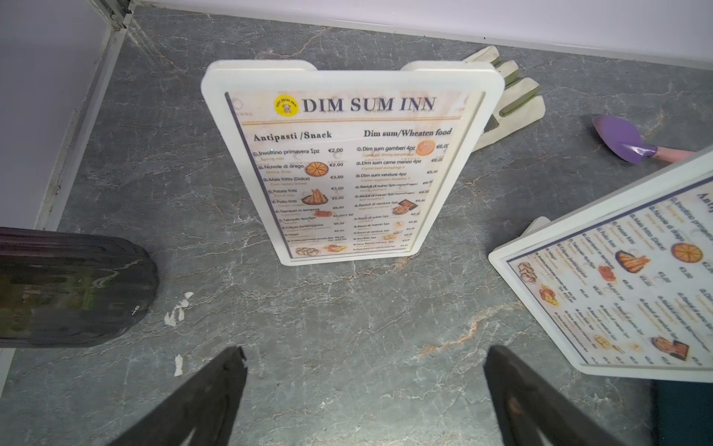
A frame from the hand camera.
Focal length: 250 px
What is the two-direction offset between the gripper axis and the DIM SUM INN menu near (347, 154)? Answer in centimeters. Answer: left 0.8 cm / up 4.8 cm
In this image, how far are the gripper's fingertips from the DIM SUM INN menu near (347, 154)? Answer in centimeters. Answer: 12.2 cm
